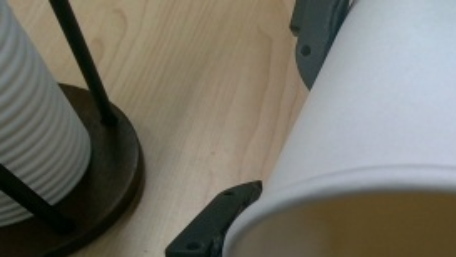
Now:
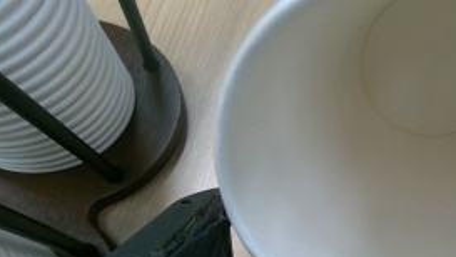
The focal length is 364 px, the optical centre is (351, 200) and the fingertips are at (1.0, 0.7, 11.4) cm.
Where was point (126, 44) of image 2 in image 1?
[84, 103]
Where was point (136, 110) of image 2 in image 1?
[91, 162]
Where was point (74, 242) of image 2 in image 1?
out of view
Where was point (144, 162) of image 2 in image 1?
[98, 213]
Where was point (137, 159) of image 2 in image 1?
[91, 210]
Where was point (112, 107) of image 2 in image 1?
[66, 158]
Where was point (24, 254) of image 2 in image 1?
out of view
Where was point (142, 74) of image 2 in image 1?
[99, 129]
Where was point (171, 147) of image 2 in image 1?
[127, 198]
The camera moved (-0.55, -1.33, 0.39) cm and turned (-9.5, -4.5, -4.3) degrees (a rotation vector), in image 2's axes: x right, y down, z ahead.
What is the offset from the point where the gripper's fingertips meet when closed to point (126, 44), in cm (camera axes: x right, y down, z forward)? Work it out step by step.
Match in image 1: (84, 103)
Lens distortion: small
With the camera's turn undone = (84, 103) rotated by (9.5, 4.5, 4.3) degrees = (121, 23)
Disparity in y = 23 - 44 = -21 px
Pixels from centre = 23 - 200 = -177 px
Depth = (focal length * move down - pixels from centre * move ahead) / disparity = (364 * (-1.33) - (-177) * 0.39) / (-21) = (-484.12 - (-69.03)) / (-21) = -415.09 / (-21) = 19.8 cm
Right of the camera ~ -12.4 cm
Down from the camera ~ -8.6 cm
Offset = (right, down, depth) - fingertips = (-12.4, -8.6, 19.8) - (1.0, 0.7, 11.4) = (-13.4, -9.3, 8.4) cm
Between the fingers? no
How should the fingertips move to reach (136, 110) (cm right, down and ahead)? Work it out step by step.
Match in image 1: (91, 162)
Lens distortion: small
With the camera's turn undone = (91, 162) rotated by (9.5, 4.5, 4.3) degrees = (130, 85)
Disparity in y = 85 - 110 = -25 px
Pixels from centre = 85 - 200 = -115 px
Depth = (focal length * move down - pixels from centre * move ahead) / disparity = (364 * (-1.33) - (-115) * 0.39) / (-25) = (-484.12 - (-44.85)) / (-25) = -439.27 / (-25) = 17.6 cm
Right of the camera = (x - centre x) * depth / focal length = (136 - 351) * 17.6 / 364 = -10.4 cm
Down from the camera = (y - centre y) * depth / focal length = (110 - 200) * 17.6 / 364 = -4.4 cm
Offset = (right, down, depth) - fingertips = (-10.4, -4.4, 17.6) - (1.0, 0.7, 11.4) = (-11.4, -5.1, 6.2) cm
Between the fingers? no
